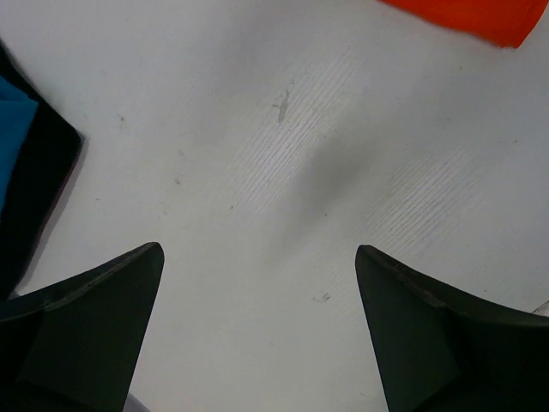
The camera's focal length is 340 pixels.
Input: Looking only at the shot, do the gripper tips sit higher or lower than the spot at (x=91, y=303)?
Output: higher
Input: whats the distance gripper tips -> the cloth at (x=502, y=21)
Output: approx. 25.1 centimeters
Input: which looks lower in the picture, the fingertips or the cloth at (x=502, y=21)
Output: the fingertips
